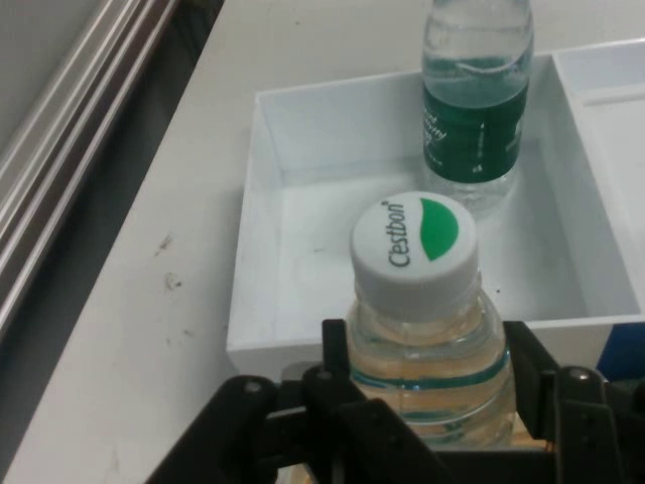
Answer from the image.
Tell me the distance between the camera and the spot at pixel column 525, row 382. Measure in m.

Close to 0.156 m.

Find the distance between the spot at pixel column 150, row 430 and the camera. Measure in m.

Depth: 0.365 m.

distance from camera to the spot at pixel column 68, row 362, in m?

I'd estimate 0.405 m.

How much distance separates the camera from the spot at pixel column 278, row 185, in m?

Its depth is about 0.450 m.

